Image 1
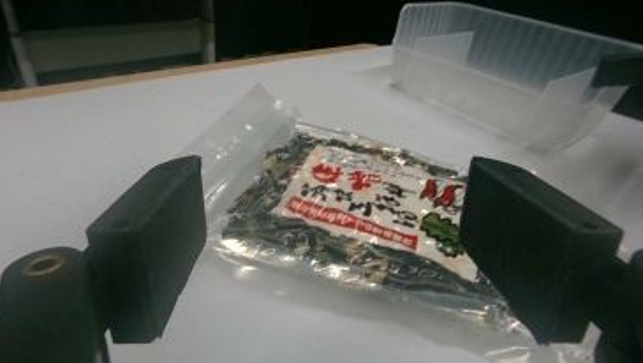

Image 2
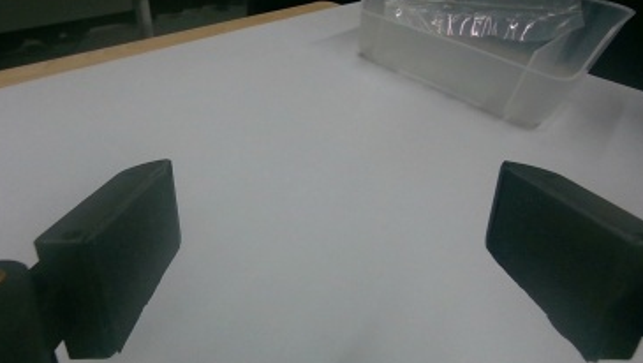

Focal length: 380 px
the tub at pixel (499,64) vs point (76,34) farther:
Point (76,34).
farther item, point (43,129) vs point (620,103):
Point (620,103).
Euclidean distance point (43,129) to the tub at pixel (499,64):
37 centimeters.
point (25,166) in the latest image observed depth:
23 centimeters.
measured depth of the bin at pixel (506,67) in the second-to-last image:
48 centimeters.
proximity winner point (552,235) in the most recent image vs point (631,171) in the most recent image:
Point (552,235) in the most recent image.
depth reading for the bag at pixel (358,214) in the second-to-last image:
23 centimeters.
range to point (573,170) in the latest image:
32 centimeters.
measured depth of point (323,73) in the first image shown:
51 centimeters.
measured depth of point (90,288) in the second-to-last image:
6 centimeters.
